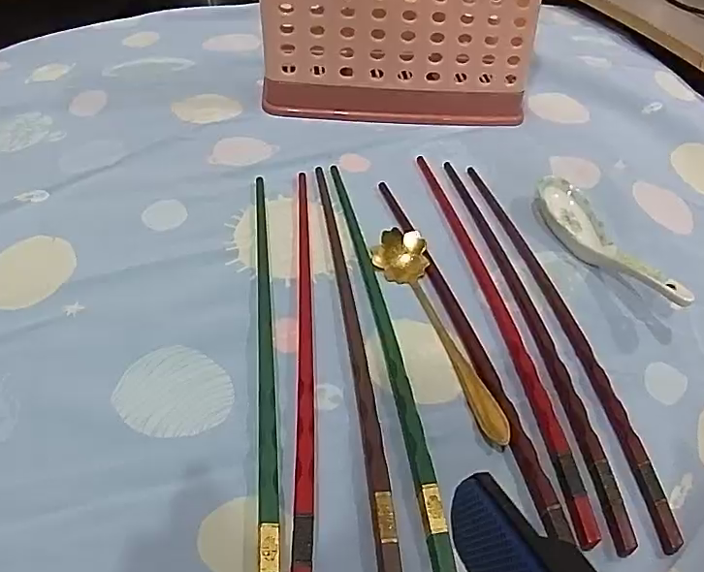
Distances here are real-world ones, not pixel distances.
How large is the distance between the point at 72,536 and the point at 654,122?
0.471 m

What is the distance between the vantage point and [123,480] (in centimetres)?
20.3

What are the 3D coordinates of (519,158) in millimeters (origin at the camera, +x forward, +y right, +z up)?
(373, 111, 81)

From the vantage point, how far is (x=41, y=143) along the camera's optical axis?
1.170ft

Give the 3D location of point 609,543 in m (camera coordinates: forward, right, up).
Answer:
(0.203, 0.106, -0.095)

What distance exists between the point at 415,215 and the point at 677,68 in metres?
0.433

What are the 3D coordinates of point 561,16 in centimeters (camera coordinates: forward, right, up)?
(59.3, 24.9, 29.3)

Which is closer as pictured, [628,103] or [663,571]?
[663,571]

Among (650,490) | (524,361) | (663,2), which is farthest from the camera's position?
(663,2)

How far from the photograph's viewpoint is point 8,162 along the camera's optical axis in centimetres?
33.9

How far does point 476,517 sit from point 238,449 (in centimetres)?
13.1

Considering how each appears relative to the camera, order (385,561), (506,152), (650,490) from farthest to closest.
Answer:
1. (506,152)
2. (650,490)
3. (385,561)

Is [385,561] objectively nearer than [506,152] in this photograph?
Yes

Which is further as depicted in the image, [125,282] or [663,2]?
[663,2]

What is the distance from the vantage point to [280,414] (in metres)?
0.232

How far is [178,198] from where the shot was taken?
0.321 metres

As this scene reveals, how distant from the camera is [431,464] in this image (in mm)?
217

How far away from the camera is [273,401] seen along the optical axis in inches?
9.21

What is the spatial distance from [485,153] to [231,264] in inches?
7.31

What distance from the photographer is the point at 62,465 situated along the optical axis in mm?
204

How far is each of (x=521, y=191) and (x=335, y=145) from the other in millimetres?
118

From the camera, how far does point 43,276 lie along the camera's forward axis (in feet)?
0.890

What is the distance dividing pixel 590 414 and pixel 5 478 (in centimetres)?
24.4
